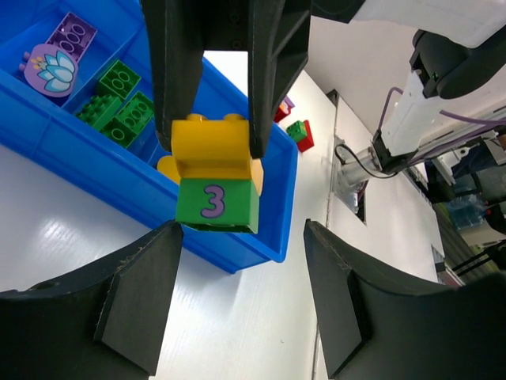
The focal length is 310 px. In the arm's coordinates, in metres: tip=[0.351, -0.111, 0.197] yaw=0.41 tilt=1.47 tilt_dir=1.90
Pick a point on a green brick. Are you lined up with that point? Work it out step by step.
Green brick: at (204, 211)
Where the gripper would land if it went straight down: (241, 229)
Offset right in the picture ≈ -0.025 m
Offset up in the picture ≈ -0.001 m
Picture right, in the arm's axes = (cos(yaw), sin(yaw)) = (cos(0.41), sin(0.41)) = (0.917, 0.399)
Picture up, in the arm's axes = (-sin(yaw), cos(yaw)) = (-0.399, 0.917)
Move = offset right × picture right + offset up × picture up = -0.025 × (0.917, 0.399) + (-0.001) × (-0.399, 0.917) = (-0.023, -0.011) m
New position = tip + move = (0.351, -0.111) + (-0.023, -0.011) = (0.328, -0.122) m
Distance to move = √((-0.023)² + (-0.011)²) = 0.025 m
Lined up (within 0.02 m)? 0.025 ≥ 0.02, so no
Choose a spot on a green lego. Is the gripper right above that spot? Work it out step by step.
Green lego: at (118, 82)
Where the gripper would land if it went straight down: (241, 229)
Offset right in the picture ≈ -0.054 m
Offset up in the picture ≈ 0.230 m
Picture right, in the arm's axes = (cos(yaw), sin(yaw)) = (cos(0.41), sin(0.41)) = (0.917, 0.399)
Picture up, in the arm's axes = (-sin(yaw), cos(yaw)) = (-0.399, 0.917)
Move = offset right × picture right + offset up × picture up = -0.054 × (0.917, 0.399) + 0.230 × (-0.399, 0.917) = (-0.141, 0.189) m
New position = tip + move = (0.351, -0.111) + (-0.141, 0.189) = (0.210, 0.078) m
Distance to move = √((-0.141)² + 0.189²) = 0.236 m
Lined up (within 0.02 m)? 0.236 ≥ 0.02, so no
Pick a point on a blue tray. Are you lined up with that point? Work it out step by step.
Blue tray: at (41, 130)
Where the gripper would land if it went straight down: (241, 229)
Offset right in the picture ≈ -0.098 m
Offset up in the picture ≈ 0.109 m
Picture right, in the arm's axes = (cos(yaw), sin(yaw)) = (cos(0.41), sin(0.41)) = (0.917, 0.399)
Picture up, in the arm's axes = (-sin(yaw), cos(yaw)) = (-0.399, 0.917)
Move = offset right × picture right + offset up × picture up = -0.098 × (0.917, 0.399) + 0.109 × (-0.399, 0.917) = (-0.133, 0.061) m
New position = tip + move = (0.351, -0.111) + (-0.133, 0.061) = (0.218, -0.050) m
Distance to move = √((-0.133)² + 0.061²) = 0.146 m
Lined up (within 0.02 m)? 0.146 ≥ 0.02, so no
